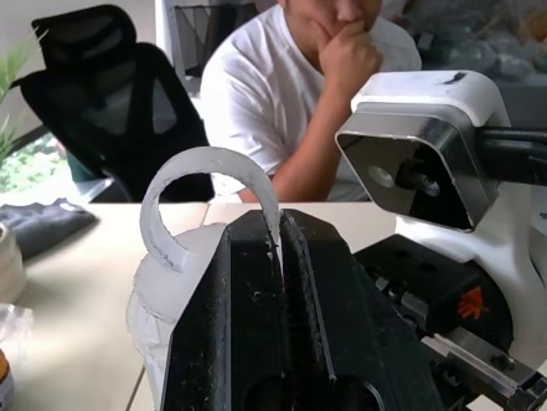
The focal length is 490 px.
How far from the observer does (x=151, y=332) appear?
0.109 m

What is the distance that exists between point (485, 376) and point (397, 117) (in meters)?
0.075

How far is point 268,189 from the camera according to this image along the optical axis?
4.20 inches

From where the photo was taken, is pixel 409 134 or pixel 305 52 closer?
pixel 409 134

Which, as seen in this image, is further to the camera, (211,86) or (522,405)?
(211,86)

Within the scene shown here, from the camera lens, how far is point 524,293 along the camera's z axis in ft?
0.536

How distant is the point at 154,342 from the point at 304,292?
0.164 ft

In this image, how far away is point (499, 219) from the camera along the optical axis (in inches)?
6.25

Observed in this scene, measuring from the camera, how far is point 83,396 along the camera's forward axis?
388 millimetres

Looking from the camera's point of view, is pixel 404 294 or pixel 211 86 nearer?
pixel 404 294

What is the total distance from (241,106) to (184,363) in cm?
80.9

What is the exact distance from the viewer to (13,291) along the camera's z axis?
1.590 feet

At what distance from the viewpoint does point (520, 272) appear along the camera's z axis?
0.532 ft

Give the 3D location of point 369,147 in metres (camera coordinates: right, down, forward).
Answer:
(0.030, -0.018, 0.156)

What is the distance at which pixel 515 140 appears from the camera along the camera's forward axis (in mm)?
131

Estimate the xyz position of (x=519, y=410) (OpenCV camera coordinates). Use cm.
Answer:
(6.2, 5.2, 13.1)

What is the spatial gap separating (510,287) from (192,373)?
133 millimetres

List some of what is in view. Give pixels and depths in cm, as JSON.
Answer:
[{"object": "person", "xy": [306, 78], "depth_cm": 88.8}, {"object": "white plunger", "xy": [201, 167], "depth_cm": 10.6}]
